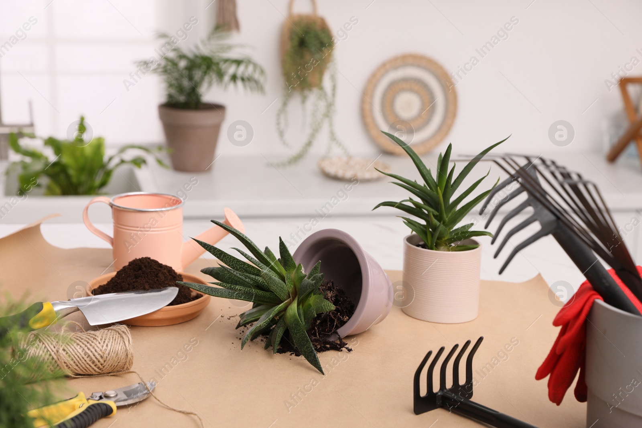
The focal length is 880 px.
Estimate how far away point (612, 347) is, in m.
0.90
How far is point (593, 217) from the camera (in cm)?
88.2
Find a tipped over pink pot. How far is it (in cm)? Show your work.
Location: (350, 276)
Edge pixels: (315, 233), (382, 320)
Span in pixels = √((382 - 315)² + (320 - 233)²) = 110 px
True span ≈ 14.5 cm
Distance = focal length × true span / span in pixels = 880 × 14.5 / 110 = 116.0 cm
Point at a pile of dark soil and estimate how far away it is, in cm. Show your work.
Location: (147, 280)
Edge pixels: (97, 287), (201, 295)
Span in pixels = √((201 - 97)² + (295 - 287)²) = 104 px
True span ≈ 13.9 cm
Distance = focal length × true span / span in pixels = 880 × 13.9 / 104 = 117.6 cm
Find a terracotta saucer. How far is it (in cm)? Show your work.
Location: (166, 311)
Edge pixels: (88, 293), (202, 311)
Span in pixels = √((202 - 88)² + (311 - 293)²) = 115 px
True span ≈ 15.3 cm
Distance = focal length × true span / span in pixels = 880 × 15.3 / 115 = 117.1 cm
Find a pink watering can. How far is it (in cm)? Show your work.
Location: (154, 229)
Edge pixels: (83, 219), (244, 230)
Span in pixels = √((244 - 83)² + (230 - 219)²) = 161 px
True span ≈ 23.2 cm
Distance = focal length × true span / span in pixels = 880 × 23.2 / 161 = 126.8 cm
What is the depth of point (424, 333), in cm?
117.9
